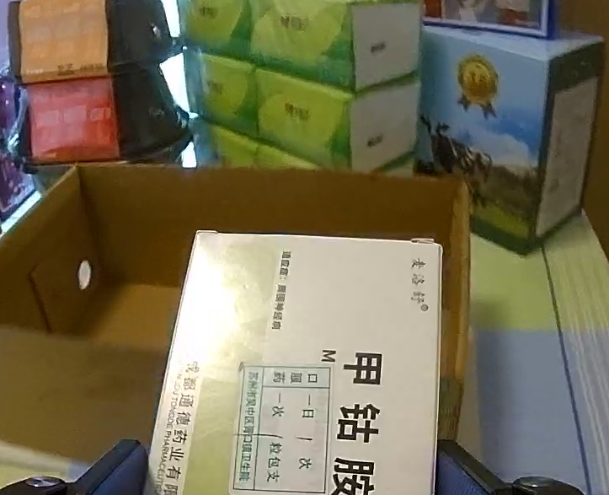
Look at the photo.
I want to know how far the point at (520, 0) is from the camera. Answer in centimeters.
52.6 cm from the camera.
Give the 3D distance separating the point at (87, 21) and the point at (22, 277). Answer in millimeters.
Best guess: 270 mm.
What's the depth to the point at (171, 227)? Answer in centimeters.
That's 54.0 cm.
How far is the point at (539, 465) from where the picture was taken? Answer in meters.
Estimated at 0.397 m.
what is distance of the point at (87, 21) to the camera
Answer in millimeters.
I'd say 567 mm.
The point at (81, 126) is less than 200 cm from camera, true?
Yes.
